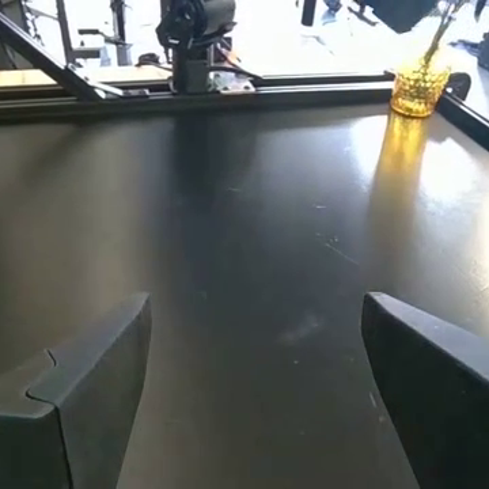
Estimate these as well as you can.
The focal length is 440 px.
How wide does the hand have to open to take the yellow vase at (423, 75) (inches)?

2.6 inches

